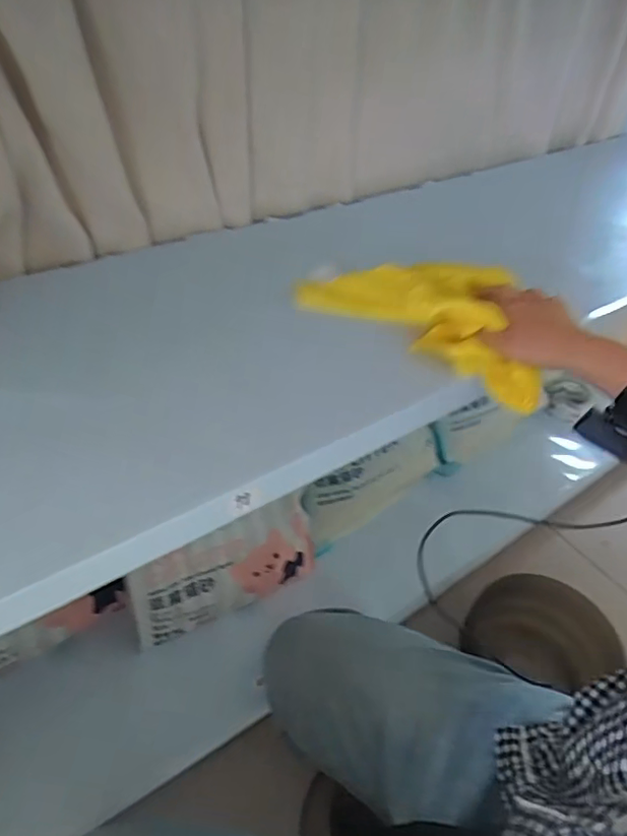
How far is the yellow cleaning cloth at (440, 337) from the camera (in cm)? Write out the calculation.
Edge pixels: (298, 284), (541, 405)
Actual size ≈ 28.6 cm
Apparent size = √((541 - 298)² + (405 - 284)²) = 271 px
Focal length ≈ 570 px
Distance = focal length · actual size / apparent size = 570 · 28.6 / 271 = 60.2 cm
